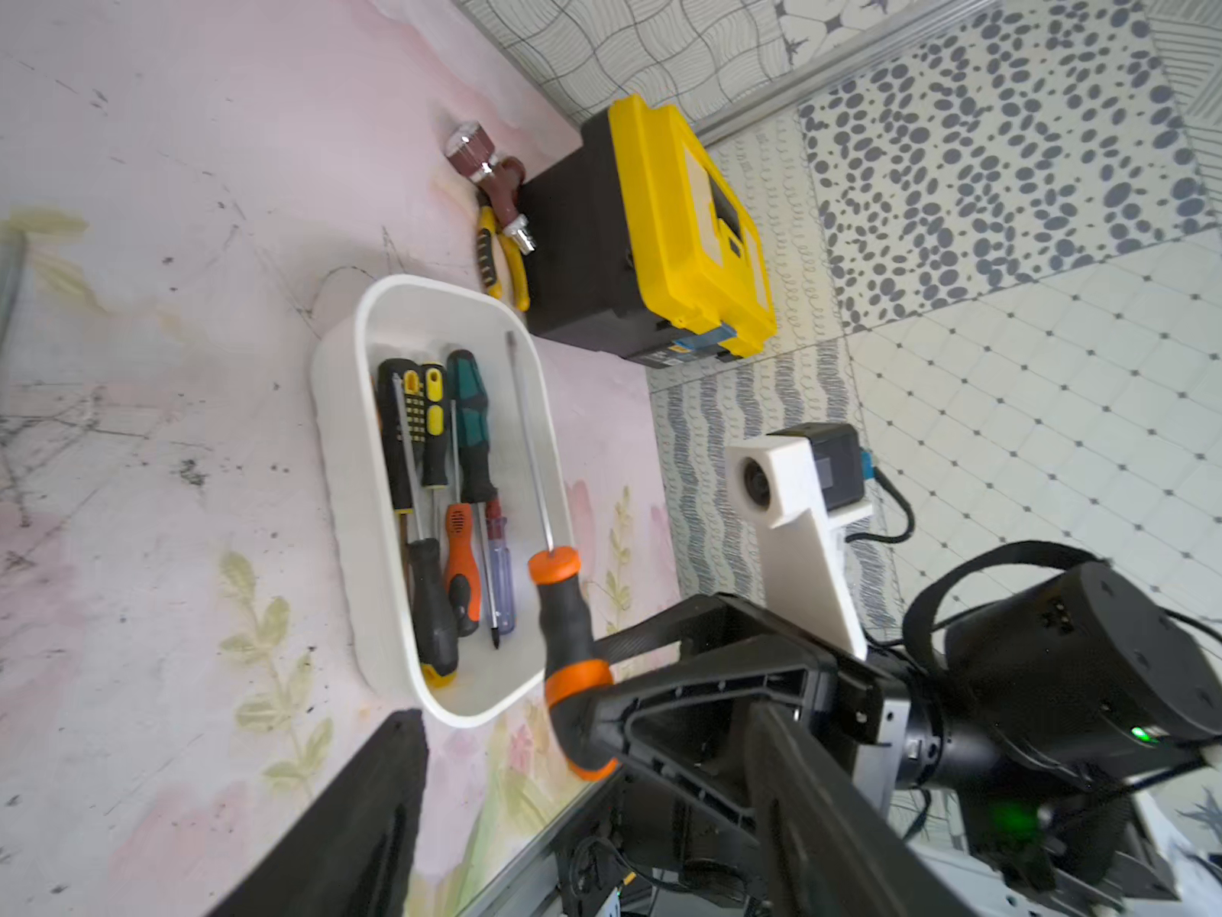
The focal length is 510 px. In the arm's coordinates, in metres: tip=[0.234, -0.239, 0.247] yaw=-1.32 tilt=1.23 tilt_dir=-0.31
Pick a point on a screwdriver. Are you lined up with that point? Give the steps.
Screwdriver: at (436, 641)
Going straight down, the gripper lands at: (118, 728)
Gap right in the picture ~ 0.140 m
Gap up in the picture ~ 0.044 m
Picture right, in the arm's axes = (cos(yaw), sin(yaw)) = (cos(-1.32), sin(-1.32)) = (0.248, -0.969)
Picture up, in the arm's axes = (-sin(yaw), cos(yaw)) = (0.969, 0.248)
Move = gap right * picture right + gap up * picture up = 0.140 * (0.248, -0.969) + 0.044 * (0.969, 0.248) = (0.077, -0.125) m
New position = tip + move = (0.234, -0.239) + (0.077, -0.125) = (0.311, -0.364) m
Length of the move = sqrt(0.077**2 + (-0.125)**2) = 0.147 m
Lined up (within 0.02 m)? 0.147 >= 0.02, so no
